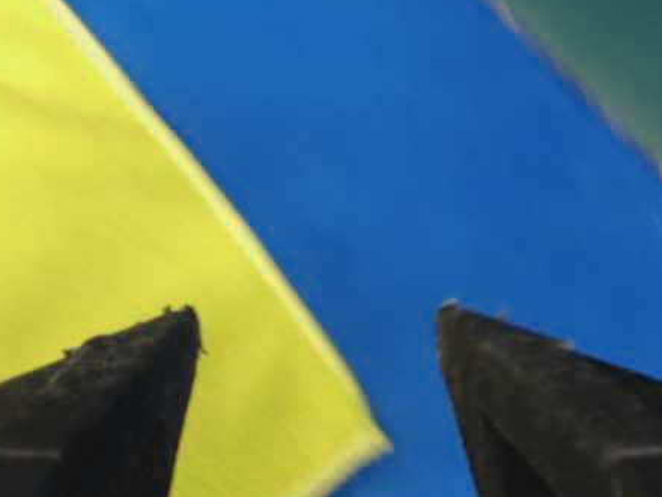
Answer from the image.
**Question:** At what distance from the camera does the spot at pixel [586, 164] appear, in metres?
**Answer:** Roughly 0.361 metres

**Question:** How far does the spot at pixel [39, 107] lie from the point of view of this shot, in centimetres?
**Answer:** Roughly 37.0 centimetres

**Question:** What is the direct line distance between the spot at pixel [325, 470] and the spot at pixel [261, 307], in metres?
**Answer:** Roughly 0.061 metres

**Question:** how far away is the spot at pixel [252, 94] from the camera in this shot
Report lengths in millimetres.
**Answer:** Roughly 378 millimetres

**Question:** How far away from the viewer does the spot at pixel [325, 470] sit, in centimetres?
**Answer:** Roughly 30.3 centimetres

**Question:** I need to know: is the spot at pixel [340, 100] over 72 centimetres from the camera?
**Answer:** No

